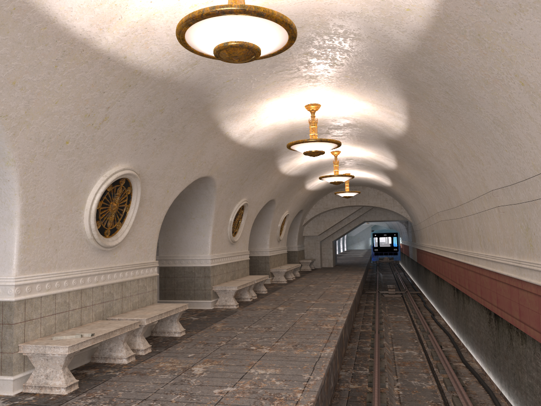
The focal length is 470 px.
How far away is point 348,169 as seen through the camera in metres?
17.0

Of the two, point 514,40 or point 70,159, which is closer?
point 514,40

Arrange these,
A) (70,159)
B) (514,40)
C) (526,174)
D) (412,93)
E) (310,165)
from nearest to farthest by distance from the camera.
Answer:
(514,40) < (526,174) < (70,159) < (412,93) < (310,165)

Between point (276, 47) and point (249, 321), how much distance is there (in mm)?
6150

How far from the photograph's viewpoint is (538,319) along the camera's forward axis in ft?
18.0

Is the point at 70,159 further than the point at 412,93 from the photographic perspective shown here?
No

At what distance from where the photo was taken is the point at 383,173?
16.0 metres

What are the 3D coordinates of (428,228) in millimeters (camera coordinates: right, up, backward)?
(5481, -890, -16282)

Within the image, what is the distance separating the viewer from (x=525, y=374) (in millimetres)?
6402

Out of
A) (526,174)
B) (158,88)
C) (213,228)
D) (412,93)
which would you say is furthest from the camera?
(213,228)

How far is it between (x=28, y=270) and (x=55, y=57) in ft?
7.75

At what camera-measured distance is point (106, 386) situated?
5.12m

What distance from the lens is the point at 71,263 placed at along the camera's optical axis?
5924 mm

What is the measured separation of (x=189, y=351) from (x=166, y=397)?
1939mm

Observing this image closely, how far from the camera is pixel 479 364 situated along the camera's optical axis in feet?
30.8

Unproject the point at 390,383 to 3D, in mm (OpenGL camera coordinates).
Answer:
(2176, -3257, -8483)

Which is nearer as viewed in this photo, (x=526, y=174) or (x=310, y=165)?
(x=526, y=174)

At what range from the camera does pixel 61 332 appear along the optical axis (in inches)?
221

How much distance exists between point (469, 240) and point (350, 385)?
145 inches

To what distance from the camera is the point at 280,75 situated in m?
7.01

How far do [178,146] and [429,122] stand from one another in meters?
3.97

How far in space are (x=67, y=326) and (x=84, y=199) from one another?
5.24 ft

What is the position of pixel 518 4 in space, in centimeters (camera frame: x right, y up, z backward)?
(171, 137, -324)
